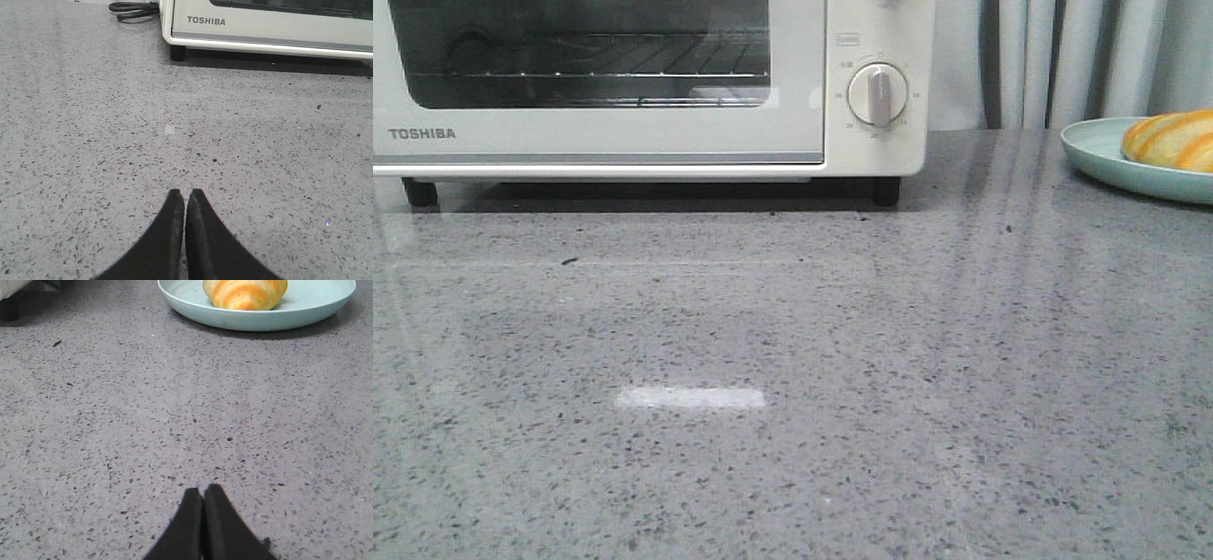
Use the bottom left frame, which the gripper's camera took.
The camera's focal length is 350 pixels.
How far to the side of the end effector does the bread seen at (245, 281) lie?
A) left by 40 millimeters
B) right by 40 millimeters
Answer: B) right by 40 millimeters
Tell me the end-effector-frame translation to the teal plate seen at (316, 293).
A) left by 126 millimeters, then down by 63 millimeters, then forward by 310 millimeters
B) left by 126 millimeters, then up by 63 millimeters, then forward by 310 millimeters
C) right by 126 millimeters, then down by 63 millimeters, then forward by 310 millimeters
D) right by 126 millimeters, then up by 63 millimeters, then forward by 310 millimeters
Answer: D) right by 126 millimeters, then up by 63 millimeters, then forward by 310 millimeters
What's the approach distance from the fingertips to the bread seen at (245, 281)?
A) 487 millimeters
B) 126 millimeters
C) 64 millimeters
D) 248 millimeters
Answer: D) 248 millimeters
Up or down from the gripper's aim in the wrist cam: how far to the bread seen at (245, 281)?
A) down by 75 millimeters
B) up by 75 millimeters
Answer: B) up by 75 millimeters
